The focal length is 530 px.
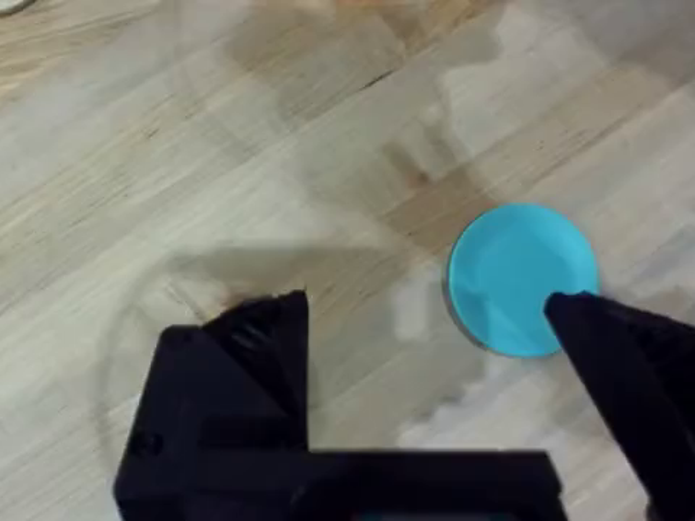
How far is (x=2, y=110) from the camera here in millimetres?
371

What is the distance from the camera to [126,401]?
0.363 meters

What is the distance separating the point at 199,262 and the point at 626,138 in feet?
1.140

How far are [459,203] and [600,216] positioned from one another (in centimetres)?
11.2

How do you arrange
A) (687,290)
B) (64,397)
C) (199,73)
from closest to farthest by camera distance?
(64,397) → (199,73) → (687,290)

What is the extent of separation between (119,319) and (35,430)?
0.095 m

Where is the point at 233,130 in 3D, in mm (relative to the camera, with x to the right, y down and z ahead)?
(-86, -98, 393)

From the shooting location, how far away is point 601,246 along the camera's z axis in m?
0.424

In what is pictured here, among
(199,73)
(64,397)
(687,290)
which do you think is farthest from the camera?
(687,290)

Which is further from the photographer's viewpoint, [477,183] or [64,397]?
[477,183]

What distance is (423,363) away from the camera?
0.396m

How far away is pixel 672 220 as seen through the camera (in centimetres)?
43.4

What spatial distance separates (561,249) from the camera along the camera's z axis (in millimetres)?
412

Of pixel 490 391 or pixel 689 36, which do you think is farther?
pixel 689 36

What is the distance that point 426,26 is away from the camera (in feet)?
1.384

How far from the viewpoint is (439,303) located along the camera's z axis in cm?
40.2

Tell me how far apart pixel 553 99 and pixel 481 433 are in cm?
26.5

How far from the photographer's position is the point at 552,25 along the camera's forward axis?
1.433 feet

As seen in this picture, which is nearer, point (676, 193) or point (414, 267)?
point (414, 267)

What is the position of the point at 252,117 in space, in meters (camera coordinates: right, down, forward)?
(-0.072, -0.108, 0.396)

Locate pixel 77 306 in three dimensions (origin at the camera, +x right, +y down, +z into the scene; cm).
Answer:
(-19.4, 3.3, 36.5)

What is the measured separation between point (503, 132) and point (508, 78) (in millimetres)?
44

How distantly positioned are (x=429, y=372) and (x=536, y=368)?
0.082 metres
